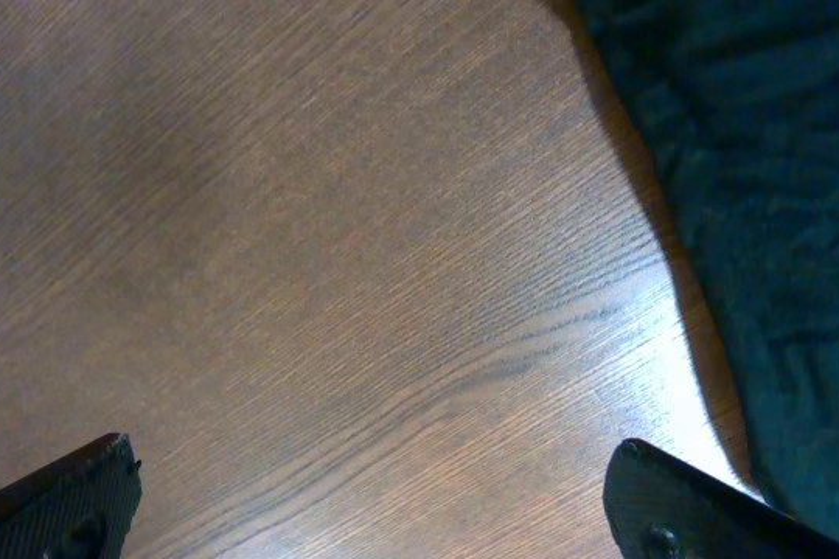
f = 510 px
Can you confirm the dark garment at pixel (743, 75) lies to the right of the end effector? Reply YES or NO. -> YES
0.31 m forward along the gripper axis — would that still leave it short of the dark garment? Reply YES or NO. -> NO
Where is the dark garment vertically relative to where my hand is pointing, in the wrist camera image, in m? -> 0.06 up
